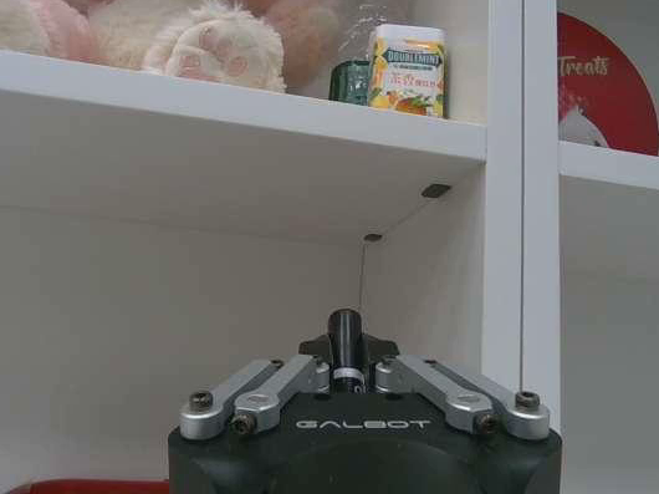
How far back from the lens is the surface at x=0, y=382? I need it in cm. 38.2 cm or so.
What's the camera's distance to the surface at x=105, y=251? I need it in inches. 16.2 in or so.
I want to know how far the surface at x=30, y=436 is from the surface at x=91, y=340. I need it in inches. Estimated: 3.3 in.
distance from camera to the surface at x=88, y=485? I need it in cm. I'd estimate 37.2 cm.
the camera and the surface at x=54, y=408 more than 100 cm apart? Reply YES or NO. NO
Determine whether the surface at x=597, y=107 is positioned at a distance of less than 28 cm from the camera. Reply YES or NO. NO
